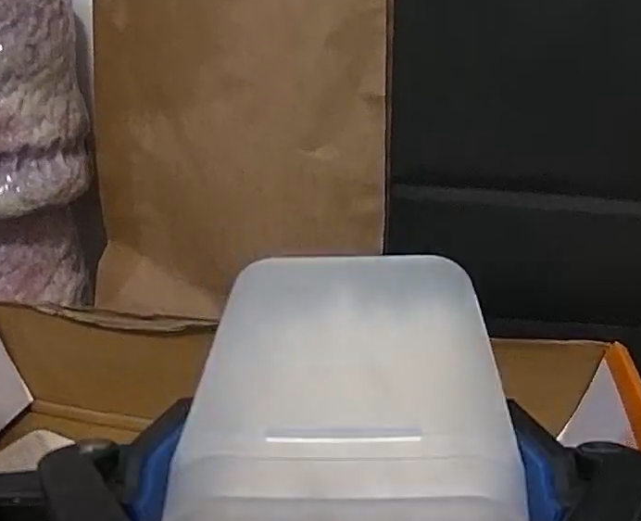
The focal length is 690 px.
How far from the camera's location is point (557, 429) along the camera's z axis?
0.310 m

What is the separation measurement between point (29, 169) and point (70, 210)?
0.223 ft

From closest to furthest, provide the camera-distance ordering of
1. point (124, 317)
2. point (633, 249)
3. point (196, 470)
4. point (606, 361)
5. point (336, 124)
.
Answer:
point (196, 470), point (606, 361), point (633, 249), point (124, 317), point (336, 124)

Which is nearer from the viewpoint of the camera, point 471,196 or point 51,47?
point 471,196

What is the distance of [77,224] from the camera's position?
495mm

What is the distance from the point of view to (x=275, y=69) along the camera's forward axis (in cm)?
38.8

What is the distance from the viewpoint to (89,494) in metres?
0.083

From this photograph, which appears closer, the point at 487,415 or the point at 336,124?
the point at 487,415

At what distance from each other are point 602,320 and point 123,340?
0.806 feet

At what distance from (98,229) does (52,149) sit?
98 mm

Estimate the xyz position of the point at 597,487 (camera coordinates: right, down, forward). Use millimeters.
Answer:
(36, 30, 82)

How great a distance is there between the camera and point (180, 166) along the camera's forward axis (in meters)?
0.424

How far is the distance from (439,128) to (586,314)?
119 millimetres

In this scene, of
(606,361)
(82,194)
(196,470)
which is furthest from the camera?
(82,194)

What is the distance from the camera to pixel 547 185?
1.041ft

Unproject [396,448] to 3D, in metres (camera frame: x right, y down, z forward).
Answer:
(0.010, 0.026, 0.093)

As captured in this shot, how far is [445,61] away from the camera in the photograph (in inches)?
12.37

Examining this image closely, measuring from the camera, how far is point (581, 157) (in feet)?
1.011

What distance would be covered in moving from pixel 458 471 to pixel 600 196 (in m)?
0.257

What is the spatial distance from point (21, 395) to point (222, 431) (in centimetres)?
31.7

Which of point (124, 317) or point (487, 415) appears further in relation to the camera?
point (124, 317)

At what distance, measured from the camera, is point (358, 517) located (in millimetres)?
85

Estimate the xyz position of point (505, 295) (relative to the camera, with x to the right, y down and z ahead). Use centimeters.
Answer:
(9.3, 1.8, 33.8)
